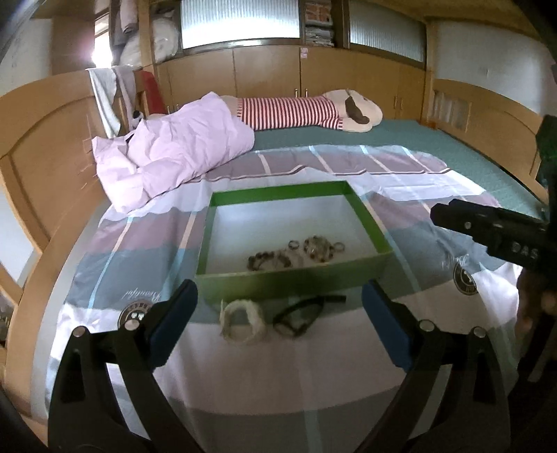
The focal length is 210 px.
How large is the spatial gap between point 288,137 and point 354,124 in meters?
0.353

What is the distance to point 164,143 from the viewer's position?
549 millimetres

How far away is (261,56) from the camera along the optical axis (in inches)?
37.20

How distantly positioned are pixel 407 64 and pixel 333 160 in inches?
50.77

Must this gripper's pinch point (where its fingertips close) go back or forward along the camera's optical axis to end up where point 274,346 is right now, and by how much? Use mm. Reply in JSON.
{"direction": "forward", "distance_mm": 113}

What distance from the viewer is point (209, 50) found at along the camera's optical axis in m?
0.893

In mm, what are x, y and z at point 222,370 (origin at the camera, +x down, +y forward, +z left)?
(189, 215, 71)

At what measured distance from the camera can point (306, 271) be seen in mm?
265

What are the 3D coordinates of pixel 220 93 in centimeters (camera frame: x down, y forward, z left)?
(-72.8, 103.8, 33.5)

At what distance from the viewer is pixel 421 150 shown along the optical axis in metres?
0.798

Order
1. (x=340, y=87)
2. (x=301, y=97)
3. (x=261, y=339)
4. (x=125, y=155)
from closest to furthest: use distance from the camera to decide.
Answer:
(x=261, y=339) → (x=125, y=155) → (x=301, y=97) → (x=340, y=87)

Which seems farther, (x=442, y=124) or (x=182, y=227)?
(x=442, y=124)

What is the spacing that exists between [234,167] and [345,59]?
3.503 ft

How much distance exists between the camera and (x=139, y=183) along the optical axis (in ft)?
1.545

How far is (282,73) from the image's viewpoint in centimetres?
102.6

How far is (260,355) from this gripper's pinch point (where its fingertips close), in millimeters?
173

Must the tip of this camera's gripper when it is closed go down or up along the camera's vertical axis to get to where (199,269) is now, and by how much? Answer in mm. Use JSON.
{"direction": "down", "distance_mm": 30}

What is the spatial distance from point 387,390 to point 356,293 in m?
0.158

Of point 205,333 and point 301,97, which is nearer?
point 205,333

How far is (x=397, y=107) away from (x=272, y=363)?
5.559 feet

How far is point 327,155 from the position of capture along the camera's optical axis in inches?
27.70

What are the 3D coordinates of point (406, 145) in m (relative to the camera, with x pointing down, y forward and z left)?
(-0.350, 0.823, -0.594)

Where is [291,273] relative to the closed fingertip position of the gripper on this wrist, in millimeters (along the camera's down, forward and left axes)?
(30, 132, -16)

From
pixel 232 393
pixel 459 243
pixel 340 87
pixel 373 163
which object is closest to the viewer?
pixel 232 393

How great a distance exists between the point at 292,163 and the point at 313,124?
0.479m

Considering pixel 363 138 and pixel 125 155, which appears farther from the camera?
pixel 363 138

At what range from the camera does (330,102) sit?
97.8 centimetres
